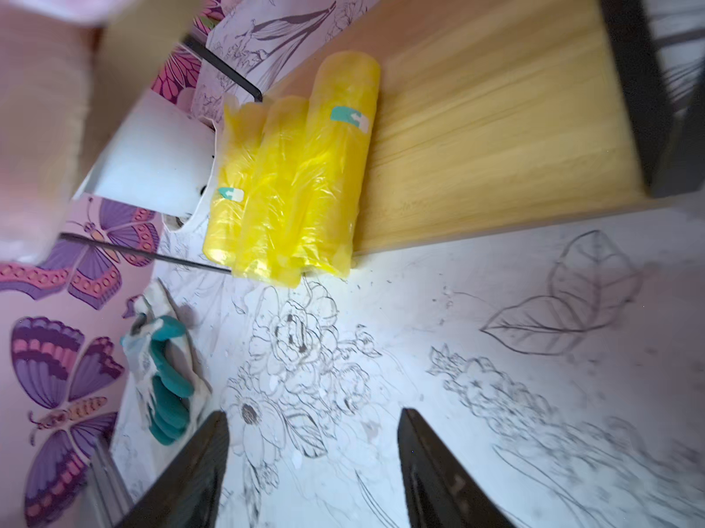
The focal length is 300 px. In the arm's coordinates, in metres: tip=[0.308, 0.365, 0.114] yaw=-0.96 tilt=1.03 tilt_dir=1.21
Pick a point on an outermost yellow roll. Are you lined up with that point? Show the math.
Outermost yellow roll: pixel (344, 96)
Spot straight below the gripper: (439, 403)
Offset right in the picture: about -0.018 m
Offset up in the picture: about 0.175 m
Picture right, in the arm's axes = (cos(yaw), sin(yaw)) = (cos(-0.96), sin(-0.96)) = (0.574, -0.819)
Picture up, in the arm's axes = (-sin(yaw), cos(yaw)) = (0.819, 0.574)
Move = offset right * picture right + offset up * picture up = -0.018 * (0.574, -0.819) + 0.175 * (0.819, 0.574) = (0.133, 0.115) m
Target = tip + move = (0.308, 0.365) + (0.133, 0.115) = (0.441, 0.480) m
Distance to move = sqrt(0.133^2 + 0.115^2) = 0.176 m
Lined up (within 0.02 m)? 0.176 >= 0.02, so no
